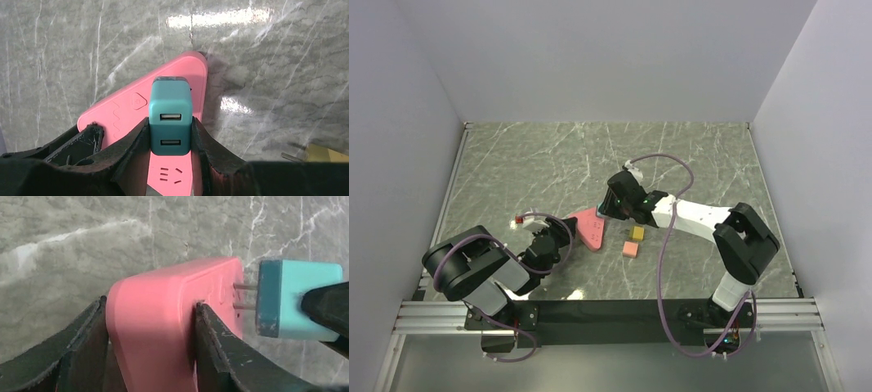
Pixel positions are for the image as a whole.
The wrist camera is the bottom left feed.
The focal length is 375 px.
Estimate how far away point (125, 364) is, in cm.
13.9
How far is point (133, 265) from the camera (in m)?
0.224
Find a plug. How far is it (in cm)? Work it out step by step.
Location: (298, 299)
Edge pixels: (284, 337), (290, 260)
Span in the image = sqrt((290 - 284)**2 + (337 - 260)**2) = 77 px
Actual span ~ 4.3 cm
Distance from the camera = focal length * actual span / span in the image = 375 * 4.3 / 77 = 20.9 cm
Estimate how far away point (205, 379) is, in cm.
10.4
